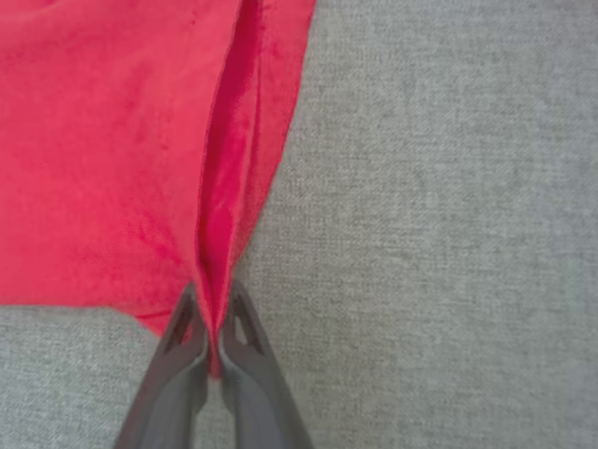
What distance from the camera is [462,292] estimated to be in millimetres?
107

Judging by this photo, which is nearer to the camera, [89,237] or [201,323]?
[201,323]

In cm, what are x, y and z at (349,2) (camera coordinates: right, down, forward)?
(1.5, -6.8, 13.3)

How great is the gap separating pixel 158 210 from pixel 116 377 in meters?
0.045

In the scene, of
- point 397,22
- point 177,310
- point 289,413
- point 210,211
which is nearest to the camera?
point 289,413

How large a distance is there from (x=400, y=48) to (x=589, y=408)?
103 mm

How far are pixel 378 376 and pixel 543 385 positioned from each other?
0.037 meters

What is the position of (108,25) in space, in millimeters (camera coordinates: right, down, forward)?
(-56, -59, 116)

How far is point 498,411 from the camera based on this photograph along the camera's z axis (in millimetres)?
99

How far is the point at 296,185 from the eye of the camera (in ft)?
0.374

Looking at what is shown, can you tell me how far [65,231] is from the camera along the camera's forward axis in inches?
4.17

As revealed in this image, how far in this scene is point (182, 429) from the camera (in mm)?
61

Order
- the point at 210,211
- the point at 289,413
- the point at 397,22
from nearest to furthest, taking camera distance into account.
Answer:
the point at 289,413 < the point at 210,211 < the point at 397,22

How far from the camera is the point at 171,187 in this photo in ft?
0.344

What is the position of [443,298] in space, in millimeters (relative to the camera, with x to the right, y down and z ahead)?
(35, 18, 106)

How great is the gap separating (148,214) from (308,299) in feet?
0.157

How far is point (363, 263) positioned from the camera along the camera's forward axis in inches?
4.26

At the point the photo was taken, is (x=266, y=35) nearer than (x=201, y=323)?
No

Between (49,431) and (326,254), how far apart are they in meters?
0.087

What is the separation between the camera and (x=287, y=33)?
4.85 inches

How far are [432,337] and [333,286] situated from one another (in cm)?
2.6

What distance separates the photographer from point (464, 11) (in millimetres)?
132

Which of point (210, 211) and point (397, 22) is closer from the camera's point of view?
point (210, 211)
